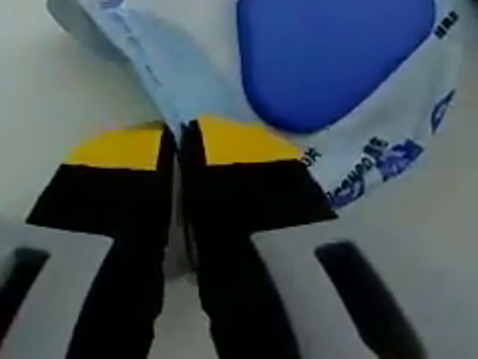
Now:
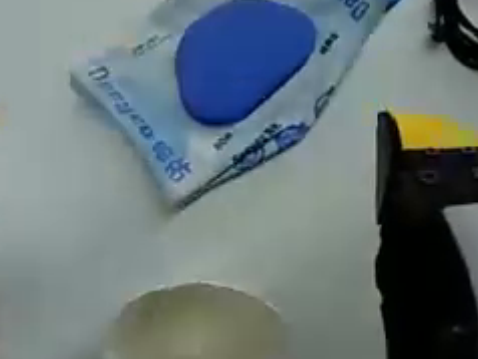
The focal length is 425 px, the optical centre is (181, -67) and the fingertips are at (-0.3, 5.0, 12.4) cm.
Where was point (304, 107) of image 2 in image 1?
[416, 116]
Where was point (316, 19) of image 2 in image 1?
out of view
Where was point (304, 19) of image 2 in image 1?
out of view
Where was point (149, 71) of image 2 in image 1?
[192, 10]
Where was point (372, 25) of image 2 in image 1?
out of view
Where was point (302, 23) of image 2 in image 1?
out of view
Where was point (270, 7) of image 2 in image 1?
out of view
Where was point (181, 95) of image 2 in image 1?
[243, 66]
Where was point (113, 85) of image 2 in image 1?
[129, 23]
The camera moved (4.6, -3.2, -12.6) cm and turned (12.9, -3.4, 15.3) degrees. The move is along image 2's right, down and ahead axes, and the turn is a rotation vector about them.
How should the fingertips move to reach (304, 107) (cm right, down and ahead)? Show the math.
Match in image 1: (416, 116)
Lens distortion: too large to triangulate
Estimated depth: about 25.3 cm
Right of the camera: about 8.0 cm
Down from the camera: about 11.4 cm
From the fingertips = (right, down, depth) - fingertips = (8.0, 11.4, 25.3) - (-0.3, 5.0, 12.4) = (8.3, 6.4, 12.9) cm
Between the fingers? no
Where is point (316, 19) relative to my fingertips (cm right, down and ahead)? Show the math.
Match in image 1: out of view, so can't triangulate
Estimated depth: about 29.9 cm
Right of the camera: about 10.0 cm
Down from the camera: about 6.3 cm
From the fingertips = (right, down, depth) - fingertips = (10.0, 6.3, 29.9) - (-0.3, 5.0, 12.4) = (10.3, 1.3, 17.5) cm
Between the fingers? no
